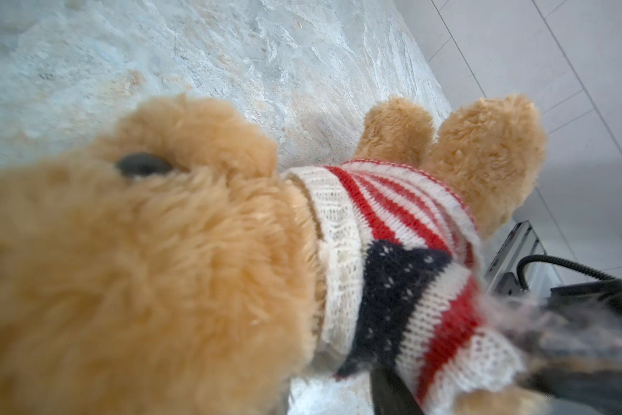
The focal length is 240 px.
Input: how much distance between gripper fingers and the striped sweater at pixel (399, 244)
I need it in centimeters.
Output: Around 5.2 centimeters
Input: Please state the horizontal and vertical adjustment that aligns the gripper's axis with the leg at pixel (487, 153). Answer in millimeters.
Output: Right by 90 millimeters, up by 62 millimeters
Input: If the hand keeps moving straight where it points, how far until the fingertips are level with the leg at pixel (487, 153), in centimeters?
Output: Around 7.4 centimeters
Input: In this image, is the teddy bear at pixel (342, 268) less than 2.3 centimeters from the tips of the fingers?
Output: No
